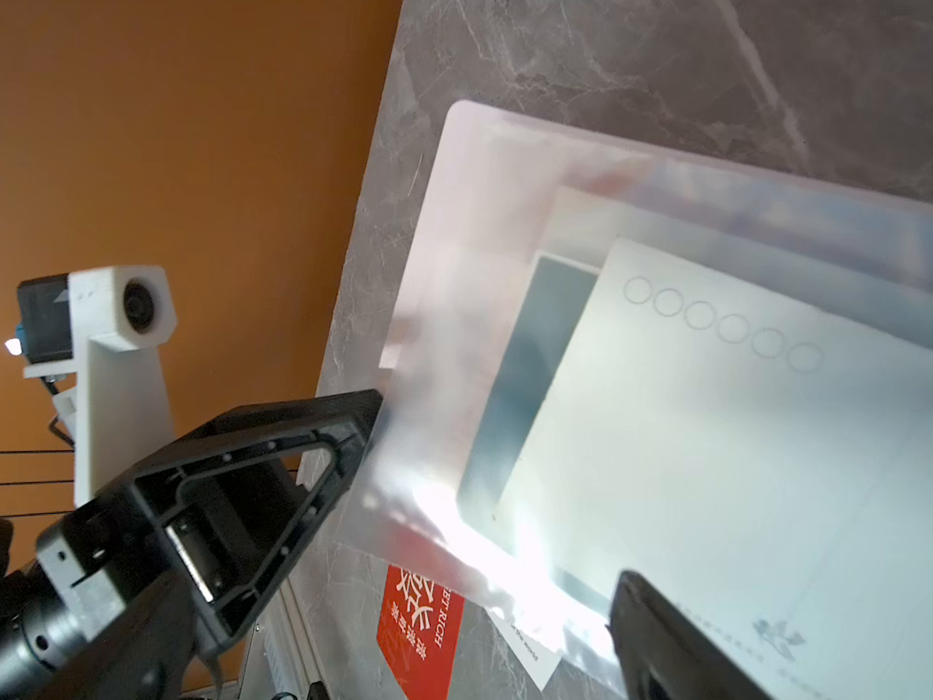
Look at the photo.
Prompt: What's the z-distance of the red card located at (x=419, y=611) from the camera?
(a) 54.5 cm
(b) 34.7 cm
(c) 22.1 cm
(d) 85.6 cm
Response: (b) 34.7 cm

Prompt: Which direction and how far sideways to align the fingertips with the red card located at (x=419, y=611)?
Response: 1.4 cm right.

